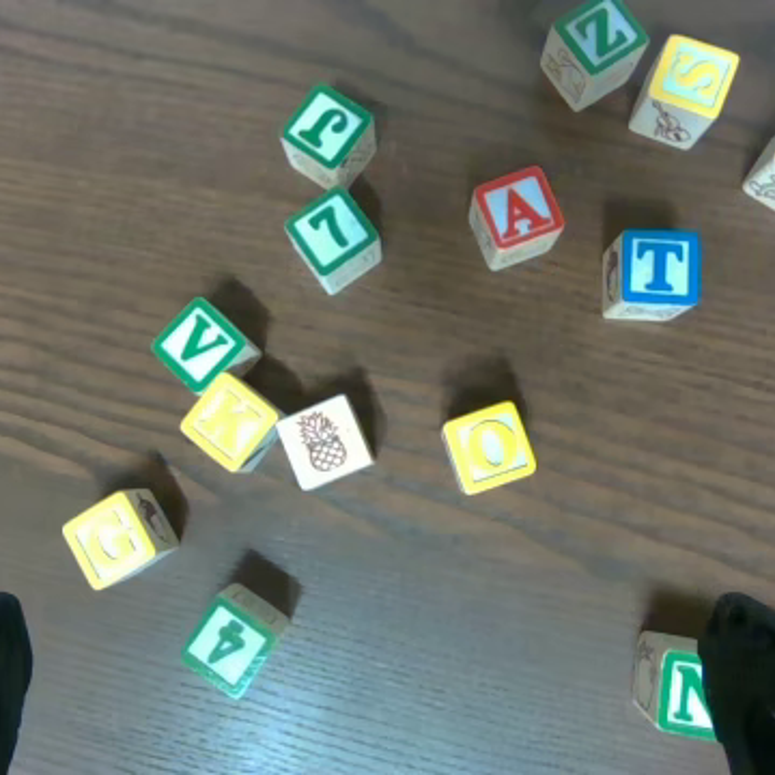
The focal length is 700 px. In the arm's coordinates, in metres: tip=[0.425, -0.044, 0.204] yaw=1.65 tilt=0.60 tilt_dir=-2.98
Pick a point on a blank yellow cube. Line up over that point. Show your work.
Blank yellow cube: pixel (121, 537)
Spot straight below the gripper: (379, 536)
Error right in the picture ≈ -0.103 m
Error up in the picture ≈ 0.000 m
Picture right, in the arm's axes = (cos(yaw), sin(yaw)) = (cos(1.65), sin(1.65)) = (-0.079, 0.997)
Picture up, in the arm's axes = (-sin(yaw), cos(yaw)) = (-0.997, -0.079)
Move = error right × picture right + error up × picture up = -0.103 × (-0.079, 0.997) + 0.000 × (-0.997, -0.079) = (0.008, -0.103) m
Target = tip + move = (0.425, -0.044) + (0.008, -0.103) = (0.433, -0.147) m
Length of the move = √(0.008² + (-0.103)²) = 0.103 m
Lined up already (within 0.02 m)? 0.103 ≥ 0.02, so no
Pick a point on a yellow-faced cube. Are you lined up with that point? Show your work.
Yellow-faced cube: pixel (485, 438)
Spot straight below the gripper: (379, 536)
Error right in the picture ≈ 0.041 m
Error up in the picture ≈ 0.041 m
Picture right, in the arm's axes = (cos(yaw), sin(yaw)) = (cos(1.65), sin(1.65)) = (-0.079, 0.997)
Picture up, in the arm's axes = (-sin(yaw), cos(yaw)) = (-0.997, -0.079)
Move = error right × picture right + error up × picture up = 0.041 × (-0.079, 0.997) + 0.041 × (-0.997, -0.079) = (-0.044, 0.038) m
Target = tip + move = (0.425, -0.044) + (-0.044, 0.038) = (0.381, -0.006) m
Length of the move = √((-0.044)² + 0.038²) = 0.058 m
Lined up (within 0.02 m)? 0.058 ≥ 0.02, so no
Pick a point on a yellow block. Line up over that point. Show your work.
Yellow block: pixel (694, 65)
Spot straight below the gripper: (379, 536)
Error right in the picture ≈ 0.128 m
Error up in the picture ≈ 0.194 m
Picture right, in the arm's axes = (cos(yaw), sin(yaw)) = (cos(1.65), sin(1.65)) = (-0.079, 0.997)
Picture up, in the arm's axes = (-sin(yaw), cos(yaw)) = (-0.997, -0.079)
Move = error right × picture right + error up × picture up = 0.128 × (-0.079, 0.997) + 0.194 × (-0.997, -0.079) = (-0.204, 0.112) m
Target = tip + move = (0.425, -0.044) + (-0.204, 0.112) = (0.221, 0.068) m
Length of the move = √((-0.204)² + 0.112²) = 0.233 m
Lined up already (within 0.02 m)? 0.233 ≥ 0.02, so no
